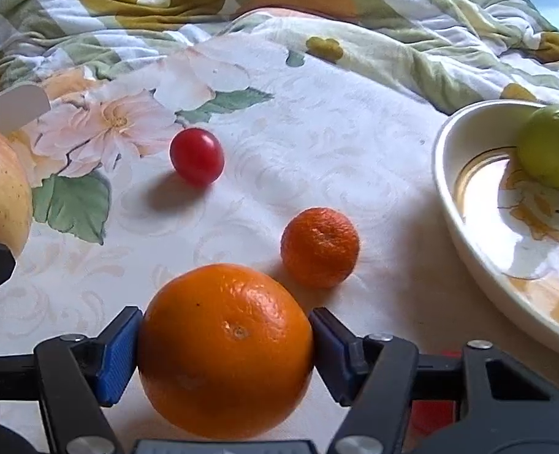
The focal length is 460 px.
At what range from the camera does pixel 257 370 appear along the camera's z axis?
10.7cm

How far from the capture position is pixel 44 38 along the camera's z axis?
0.741 meters

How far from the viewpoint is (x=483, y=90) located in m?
0.616

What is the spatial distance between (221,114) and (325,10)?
2.029 feet

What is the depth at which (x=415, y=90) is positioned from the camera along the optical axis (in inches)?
25.88

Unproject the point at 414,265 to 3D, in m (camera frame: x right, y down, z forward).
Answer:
(0.065, 0.019, 0.215)

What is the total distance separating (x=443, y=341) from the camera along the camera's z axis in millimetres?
187

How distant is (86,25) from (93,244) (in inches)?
28.53

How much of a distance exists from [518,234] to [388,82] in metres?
0.489

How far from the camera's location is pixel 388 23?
79.0 centimetres

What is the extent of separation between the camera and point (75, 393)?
0.070m

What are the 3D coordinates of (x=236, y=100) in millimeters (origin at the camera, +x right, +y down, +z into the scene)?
(-29, -88, 308)

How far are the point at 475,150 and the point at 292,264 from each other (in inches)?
5.76

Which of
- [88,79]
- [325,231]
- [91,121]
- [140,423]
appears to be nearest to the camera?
[140,423]

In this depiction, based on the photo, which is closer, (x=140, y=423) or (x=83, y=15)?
(x=140, y=423)

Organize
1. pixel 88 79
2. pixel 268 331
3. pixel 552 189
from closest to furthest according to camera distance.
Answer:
pixel 268 331, pixel 552 189, pixel 88 79

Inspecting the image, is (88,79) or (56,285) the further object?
(88,79)

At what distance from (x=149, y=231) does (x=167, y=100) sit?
0.405 feet

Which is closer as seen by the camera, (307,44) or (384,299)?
(384,299)

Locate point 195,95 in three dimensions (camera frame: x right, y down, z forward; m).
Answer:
(-0.058, -0.093, 0.309)

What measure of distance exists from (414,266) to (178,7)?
32.84 inches

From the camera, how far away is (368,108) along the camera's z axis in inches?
12.15

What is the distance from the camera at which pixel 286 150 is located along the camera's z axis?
27.1 centimetres
